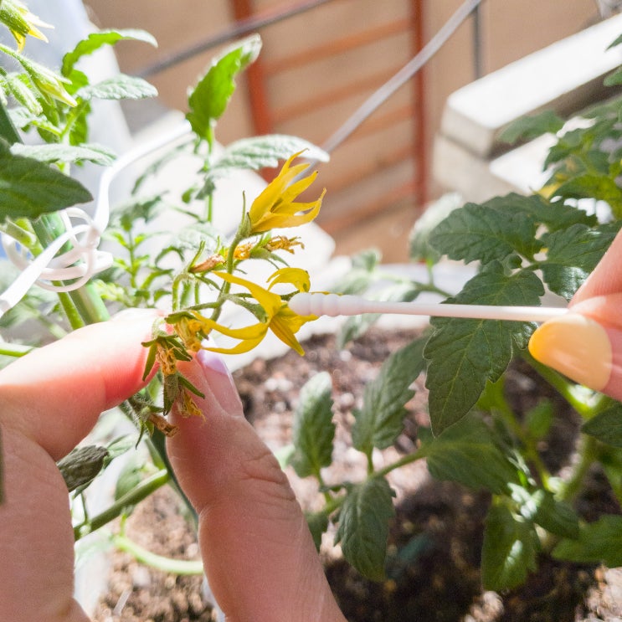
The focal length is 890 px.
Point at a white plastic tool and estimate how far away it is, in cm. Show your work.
Position in the image: (417, 308)
Opposite edges: (289, 303), (562, 313)
Span in pixels = √((562 - 289)² + (313 - 303)²) = 273 px
True span ≈ 5.5 cm
Depth = focal length × true span / span in pixels = 890 × 5.5 / 273 = 17.9 cm
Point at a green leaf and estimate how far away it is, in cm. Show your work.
Position in the image: (475, 343)
Opposite edges: (432, 429), (519, 271)
Span in pixels = √((519 - 432)² + (429 - 271)²) = 180 px
True span ≈ 3.9 cm
Depth = focal length × true span / span in pixels = 890 × 3.9 / 180 = 19.3 cm
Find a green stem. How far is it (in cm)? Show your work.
Position in the image: (123, 503)
Opposite edges: (74, 537), (168, 473)
Span in pixels = √((168 - 74)² + (537 - 473)²) = 114 px
True span ≈ 2.9 cm
Depth = focal length × true span / span in pixels = 890 × 2.9 / 114 = 22.6 cm
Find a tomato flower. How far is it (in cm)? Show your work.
Position in the image: (271, 311)
Opposite edges: (206, 348), (307, 287)
Span in pixels = √((307 - 206)² + (348 - 287)²) = 118 px
True span ≈ 2.4 cm
Depth = focal length × true span / span in pixels = 890 × 2.4 / 118 = 18.1 cm
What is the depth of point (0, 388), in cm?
18.0
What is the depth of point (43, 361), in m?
0.19
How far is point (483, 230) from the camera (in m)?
0.22
